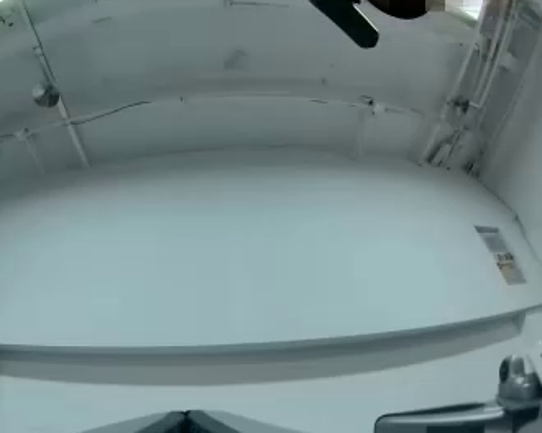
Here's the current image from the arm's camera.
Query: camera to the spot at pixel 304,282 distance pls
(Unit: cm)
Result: Approximately 122.0 cm
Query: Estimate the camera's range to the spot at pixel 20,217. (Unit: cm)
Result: Approximately 120.7 cm
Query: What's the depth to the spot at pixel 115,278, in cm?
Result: Approximately 102.3 cm
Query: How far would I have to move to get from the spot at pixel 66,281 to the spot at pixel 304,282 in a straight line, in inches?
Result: Approximately 48.6 in
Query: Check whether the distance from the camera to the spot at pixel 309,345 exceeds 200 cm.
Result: No
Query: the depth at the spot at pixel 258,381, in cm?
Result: Approximately 96.7 cm
